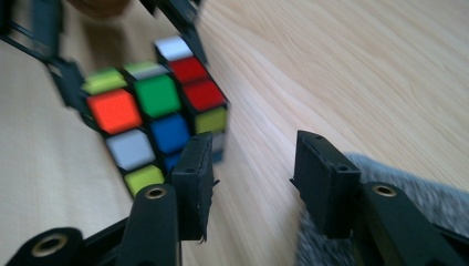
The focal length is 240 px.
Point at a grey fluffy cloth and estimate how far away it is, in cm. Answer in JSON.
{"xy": [314, 251], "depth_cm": 13.5}
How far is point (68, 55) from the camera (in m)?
0.209
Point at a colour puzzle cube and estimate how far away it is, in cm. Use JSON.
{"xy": [157, 103], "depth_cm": 12.1}
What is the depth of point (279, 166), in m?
0.169
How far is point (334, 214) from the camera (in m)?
0.073
